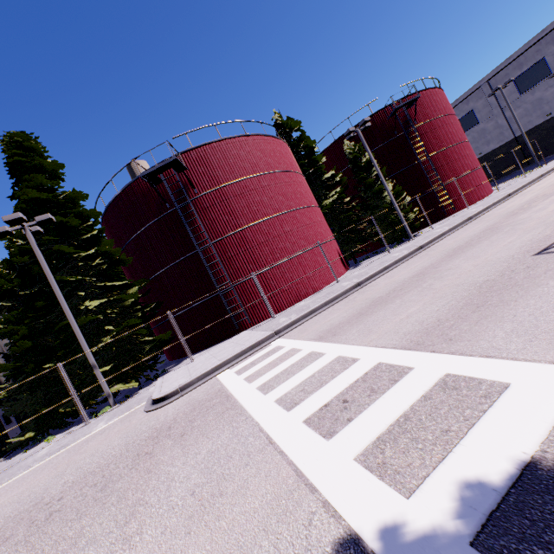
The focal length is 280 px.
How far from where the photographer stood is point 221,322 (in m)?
18.2

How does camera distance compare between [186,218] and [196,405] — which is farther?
[186,218]

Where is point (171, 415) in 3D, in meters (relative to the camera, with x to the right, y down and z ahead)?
(-3.19, 4.18, 8.39)

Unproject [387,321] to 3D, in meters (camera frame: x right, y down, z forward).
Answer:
(2.88, 1.16, 7.22)

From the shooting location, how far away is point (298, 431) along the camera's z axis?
14.3 feet

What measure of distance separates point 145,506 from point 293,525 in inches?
116

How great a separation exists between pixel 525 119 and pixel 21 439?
220 ft

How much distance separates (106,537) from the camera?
4.09 metres

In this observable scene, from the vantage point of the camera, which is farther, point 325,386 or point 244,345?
point 244,345

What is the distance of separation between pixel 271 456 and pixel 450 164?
1241 inches

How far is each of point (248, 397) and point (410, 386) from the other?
157 inches

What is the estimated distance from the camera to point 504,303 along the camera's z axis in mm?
5152

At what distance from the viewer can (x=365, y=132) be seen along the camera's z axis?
90.0 ft

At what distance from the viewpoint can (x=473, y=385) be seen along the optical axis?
11.4ft

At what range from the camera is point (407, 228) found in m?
22.2

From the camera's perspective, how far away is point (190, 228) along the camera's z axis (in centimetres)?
1767

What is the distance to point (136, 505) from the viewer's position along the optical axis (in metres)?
4.55

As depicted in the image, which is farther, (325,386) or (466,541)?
(325,386)

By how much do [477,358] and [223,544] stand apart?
397 cm

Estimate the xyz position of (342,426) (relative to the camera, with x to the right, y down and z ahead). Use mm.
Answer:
(934, 2133, 3957)

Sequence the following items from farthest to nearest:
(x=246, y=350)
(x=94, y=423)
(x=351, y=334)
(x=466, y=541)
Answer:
(x=94, y=423) → (x=246, y=350) → (x=351, y=334) → (x=466, y=541)

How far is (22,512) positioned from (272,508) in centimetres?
752

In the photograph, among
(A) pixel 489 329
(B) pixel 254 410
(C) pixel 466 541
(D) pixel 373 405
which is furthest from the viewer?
(B) pixel 254 410
